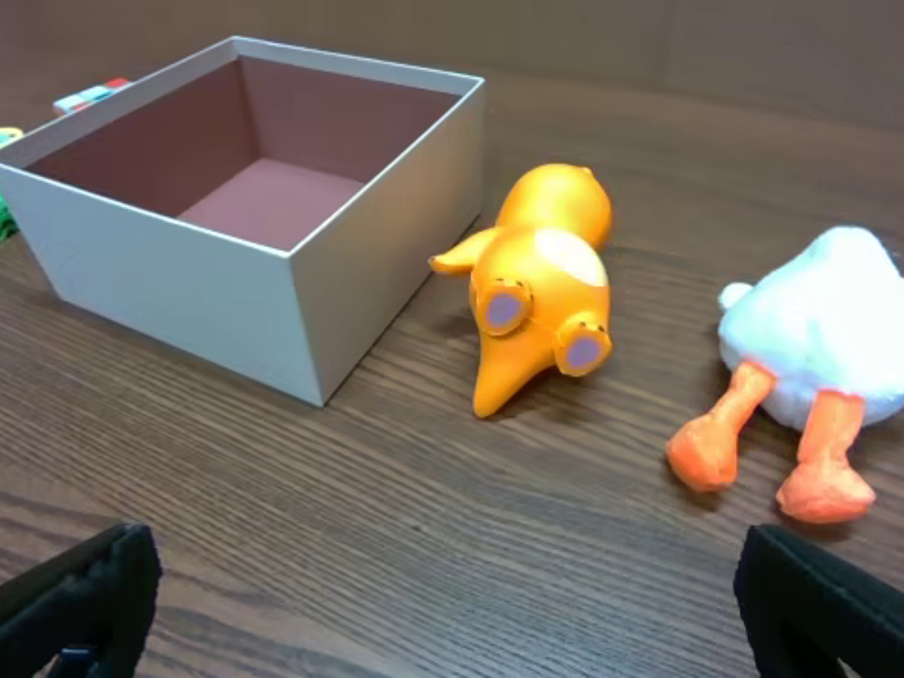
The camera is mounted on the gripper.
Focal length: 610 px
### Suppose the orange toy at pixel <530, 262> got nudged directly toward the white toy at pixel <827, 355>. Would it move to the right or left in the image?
right

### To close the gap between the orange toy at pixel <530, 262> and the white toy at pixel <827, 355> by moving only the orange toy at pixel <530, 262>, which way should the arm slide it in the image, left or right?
right

